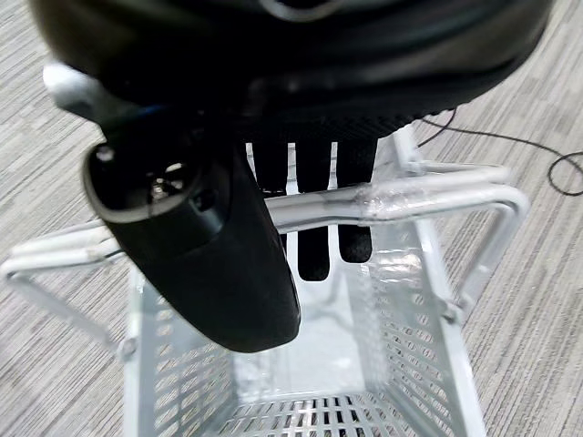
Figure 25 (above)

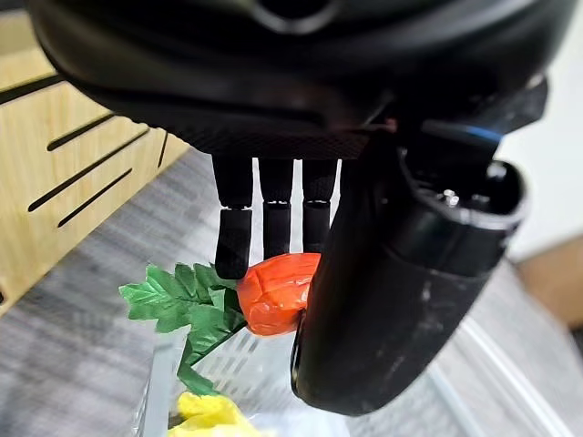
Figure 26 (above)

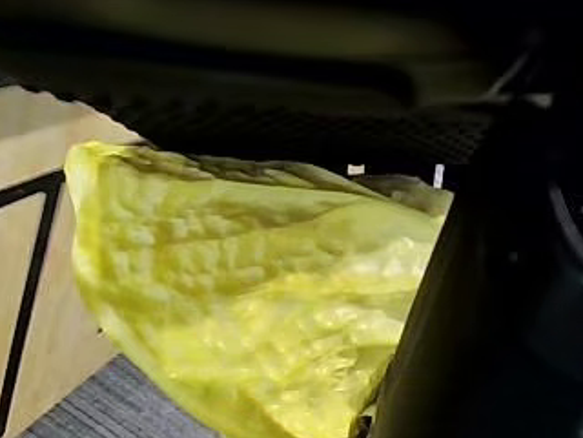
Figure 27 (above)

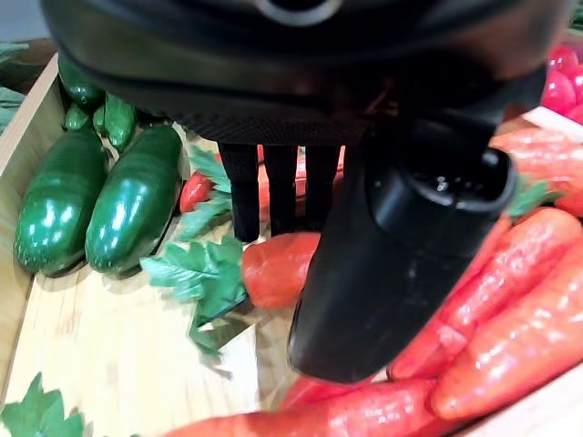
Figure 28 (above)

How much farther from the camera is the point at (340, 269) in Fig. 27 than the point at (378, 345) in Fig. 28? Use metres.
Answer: 0.027 m
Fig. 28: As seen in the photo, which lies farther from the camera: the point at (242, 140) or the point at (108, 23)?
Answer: the point at (242, 140)
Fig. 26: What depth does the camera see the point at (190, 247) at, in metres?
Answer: 0.771 m
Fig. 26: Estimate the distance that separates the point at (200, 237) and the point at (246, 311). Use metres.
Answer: 0.731 m
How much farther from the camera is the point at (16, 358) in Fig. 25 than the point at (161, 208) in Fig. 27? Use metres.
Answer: 0.561 m
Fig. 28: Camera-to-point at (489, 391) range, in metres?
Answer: 0.083 m
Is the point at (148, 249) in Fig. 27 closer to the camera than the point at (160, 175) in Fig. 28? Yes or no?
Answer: yes
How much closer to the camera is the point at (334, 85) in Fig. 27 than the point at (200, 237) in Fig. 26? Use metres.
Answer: 0.744 m
